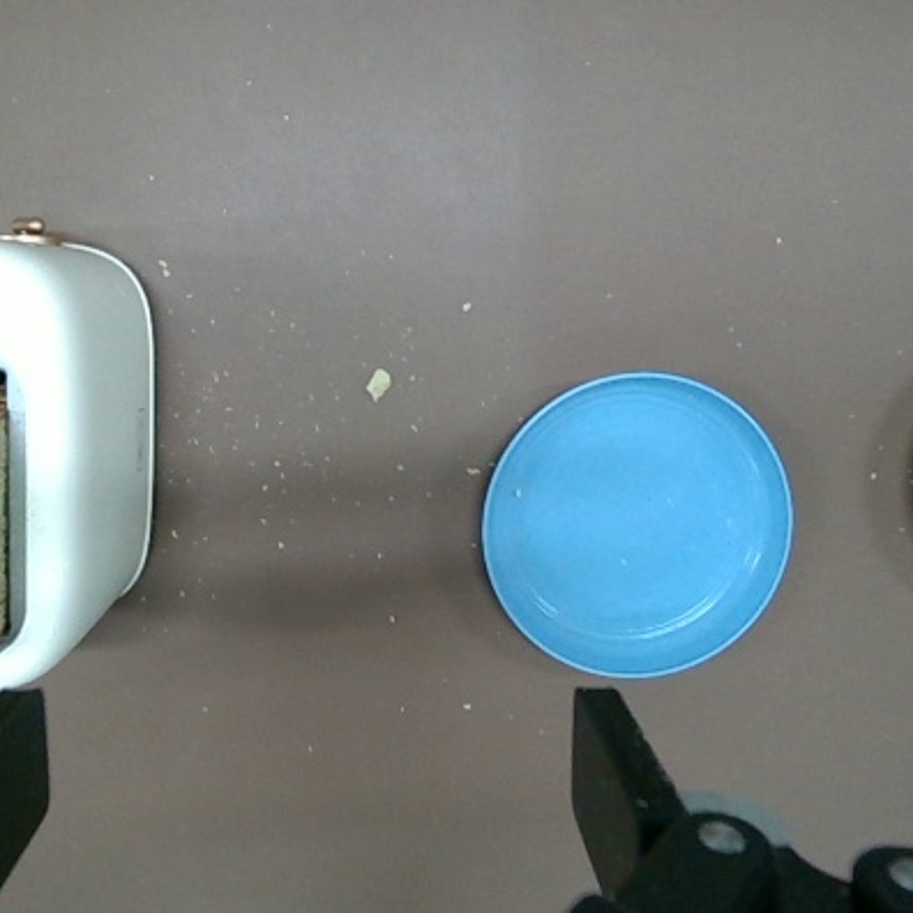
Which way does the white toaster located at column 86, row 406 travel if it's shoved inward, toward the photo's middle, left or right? Right.
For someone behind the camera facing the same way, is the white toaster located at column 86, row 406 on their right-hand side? No.
